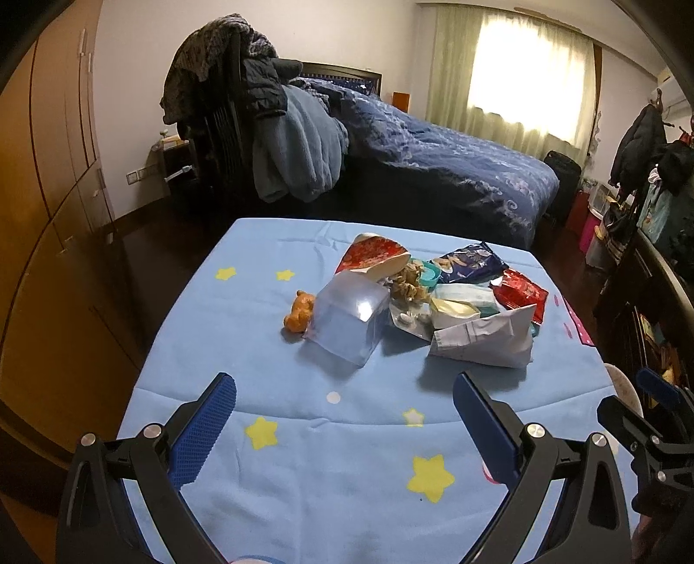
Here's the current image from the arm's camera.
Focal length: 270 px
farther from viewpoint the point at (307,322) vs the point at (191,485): the point at (307,322)
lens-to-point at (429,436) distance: 0.186 m
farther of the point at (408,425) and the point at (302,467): the point at (408,425)
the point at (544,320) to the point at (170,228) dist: 1.911 m
